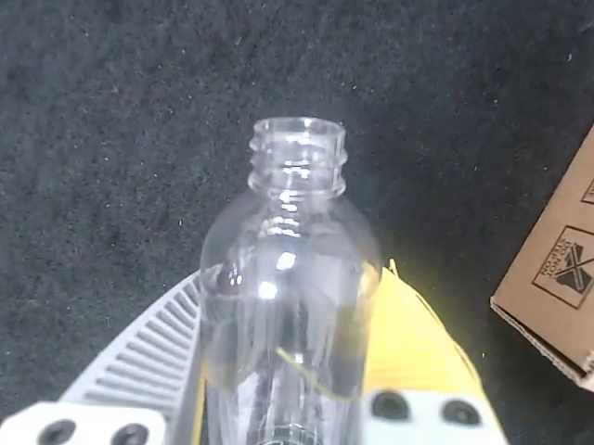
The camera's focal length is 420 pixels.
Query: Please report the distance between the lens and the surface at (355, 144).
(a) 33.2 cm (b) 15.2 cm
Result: b
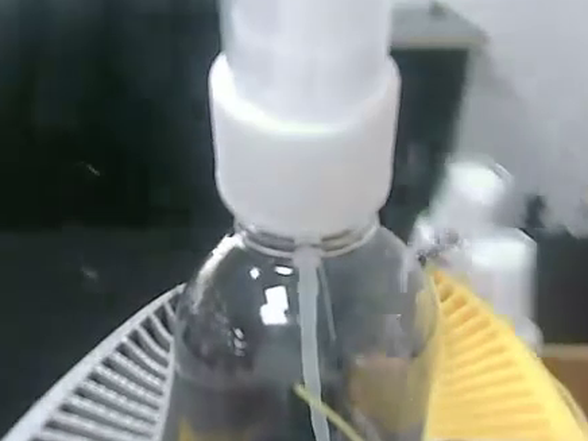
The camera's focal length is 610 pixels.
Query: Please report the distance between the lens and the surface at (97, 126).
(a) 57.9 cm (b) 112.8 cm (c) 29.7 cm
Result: a
